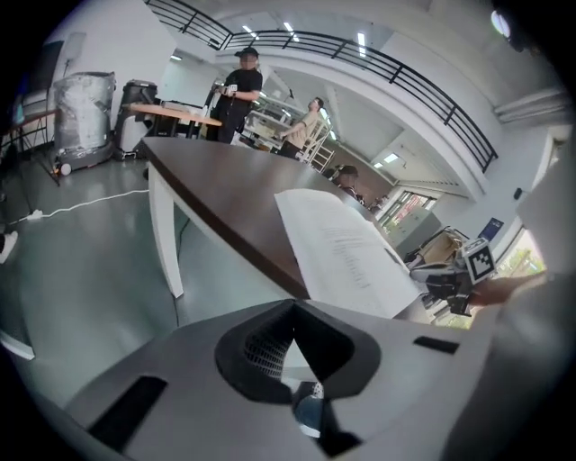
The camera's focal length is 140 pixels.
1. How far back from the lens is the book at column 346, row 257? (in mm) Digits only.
165
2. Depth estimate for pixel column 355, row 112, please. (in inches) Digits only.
107.1
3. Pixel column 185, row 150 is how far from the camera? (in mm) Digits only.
210
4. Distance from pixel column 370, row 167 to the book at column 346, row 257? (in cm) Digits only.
613.5
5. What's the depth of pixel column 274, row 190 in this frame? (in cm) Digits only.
27.9
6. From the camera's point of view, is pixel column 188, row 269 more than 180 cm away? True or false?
False
